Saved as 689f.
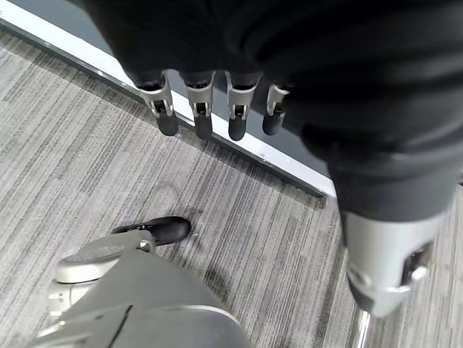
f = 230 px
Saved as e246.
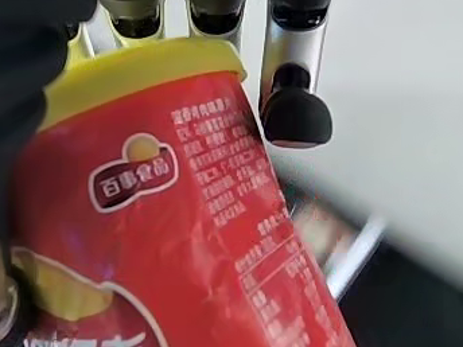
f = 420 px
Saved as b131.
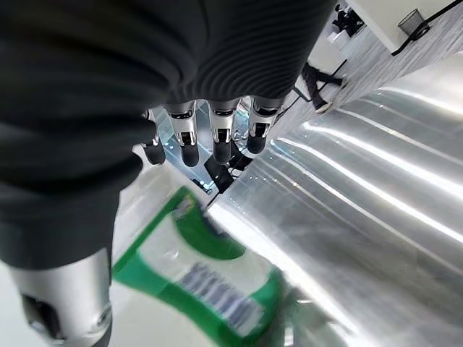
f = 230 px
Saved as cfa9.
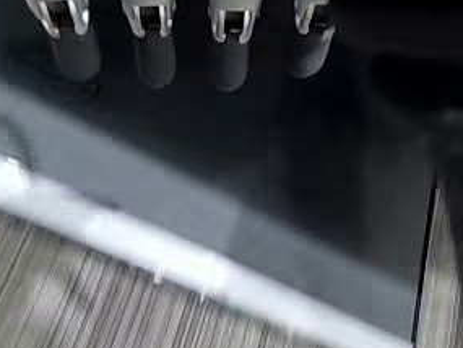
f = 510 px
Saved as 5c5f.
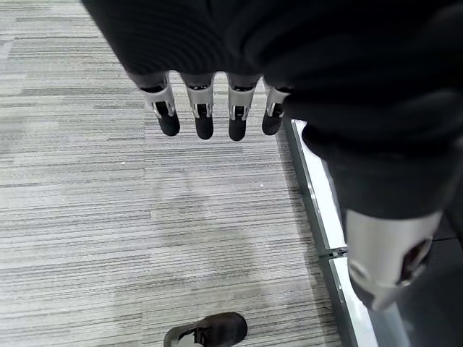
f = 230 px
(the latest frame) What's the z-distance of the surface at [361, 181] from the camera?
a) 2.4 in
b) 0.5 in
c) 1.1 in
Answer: a
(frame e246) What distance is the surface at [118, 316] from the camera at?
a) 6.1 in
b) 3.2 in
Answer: b
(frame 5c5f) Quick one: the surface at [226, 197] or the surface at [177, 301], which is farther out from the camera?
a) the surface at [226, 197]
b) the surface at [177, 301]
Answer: a
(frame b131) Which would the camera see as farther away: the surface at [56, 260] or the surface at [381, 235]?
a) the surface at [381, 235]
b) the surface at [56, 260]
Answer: a
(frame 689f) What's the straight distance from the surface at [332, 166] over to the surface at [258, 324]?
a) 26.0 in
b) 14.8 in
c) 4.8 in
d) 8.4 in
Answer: a
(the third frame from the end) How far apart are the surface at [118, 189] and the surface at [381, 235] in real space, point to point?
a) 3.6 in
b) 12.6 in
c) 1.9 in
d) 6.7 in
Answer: d
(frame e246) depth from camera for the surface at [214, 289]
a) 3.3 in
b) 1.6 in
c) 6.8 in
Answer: a
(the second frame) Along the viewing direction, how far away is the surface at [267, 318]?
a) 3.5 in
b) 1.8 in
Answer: a
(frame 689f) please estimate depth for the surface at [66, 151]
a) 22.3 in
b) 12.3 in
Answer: a
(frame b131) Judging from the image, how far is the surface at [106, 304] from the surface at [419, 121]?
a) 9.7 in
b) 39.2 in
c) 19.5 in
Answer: a
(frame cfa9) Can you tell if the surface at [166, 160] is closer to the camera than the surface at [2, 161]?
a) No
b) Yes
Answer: a
